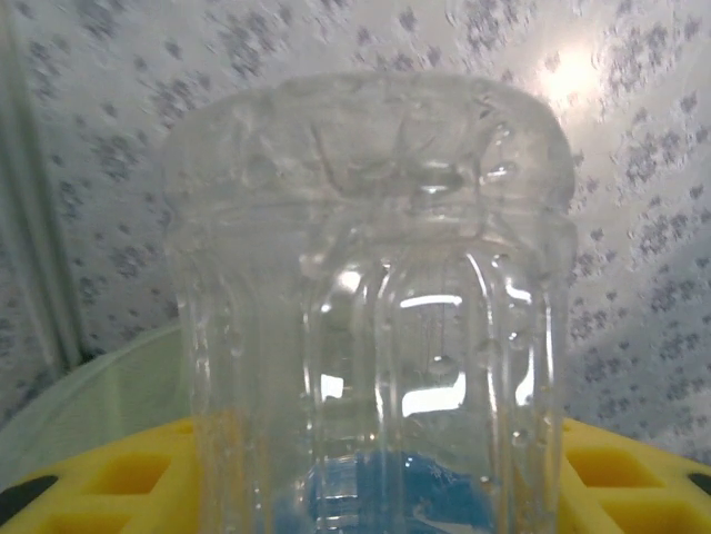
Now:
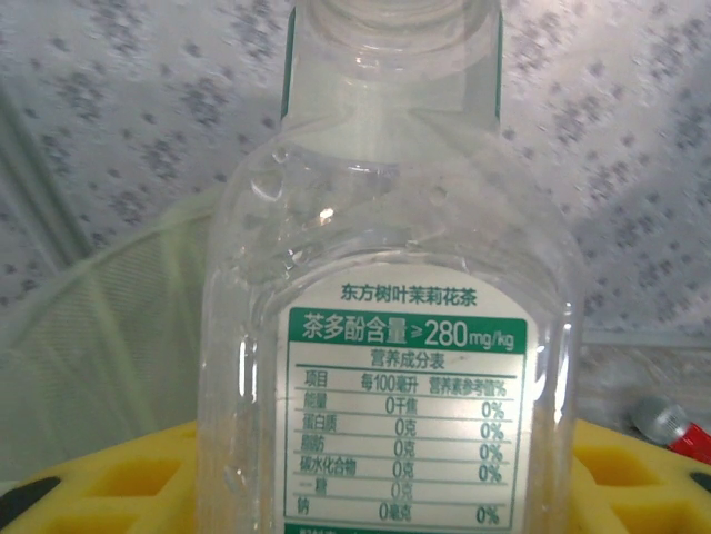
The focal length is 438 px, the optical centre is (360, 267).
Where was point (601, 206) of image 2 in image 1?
[578, 344]
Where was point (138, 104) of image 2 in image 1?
[170, 175]
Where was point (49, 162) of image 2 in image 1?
[59, 207]
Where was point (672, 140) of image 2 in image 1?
[648, 302]
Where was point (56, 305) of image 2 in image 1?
[72, 401]
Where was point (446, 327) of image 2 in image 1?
out of view
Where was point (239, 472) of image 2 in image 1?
moved
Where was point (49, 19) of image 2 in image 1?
[108, 88]
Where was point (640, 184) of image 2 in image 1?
[615, 332]
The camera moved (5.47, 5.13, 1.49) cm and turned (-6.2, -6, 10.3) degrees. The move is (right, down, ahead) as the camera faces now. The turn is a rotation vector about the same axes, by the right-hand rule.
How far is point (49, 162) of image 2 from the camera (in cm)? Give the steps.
Same point in image 1: (59, 207)
Lens distortion: small
With the camera's turn undone = (59, 207) rotated by (6.2, 6, -10.3) degrees = (109, 212)
Disparity in x = 109 - 49 = 60 px
Pixels from centre = 109 - 360 = -251 px
Depth = (focal length * move right - pixels from centre * move ahead) / disparity = (438 * 5.47 - (-251) * 1.49) / 60 = (2395.86 - (-373.99)) / 60 = 2769.85 / 60 = 46.2 cm
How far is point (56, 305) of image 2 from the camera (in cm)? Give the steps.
Same point in image 1: (72, 401)
Lens distortion: small
With the camera's turn undone = (72, 401) rotated by (6.2, 6, -10.3) degrees = (162, 386)
Disparity in x = 162 - 56 = 106 px
Pixels from centre = 162 - 360 = -198 px
Depth = (focal length * move right - pixels from centre * move ahead) / disparity = (438 * 5.47 - (-198) * 1.49) / 106 = (2395.86 - (-295.02)) / 106 = 2690.88 / 106 = 25.4 cm
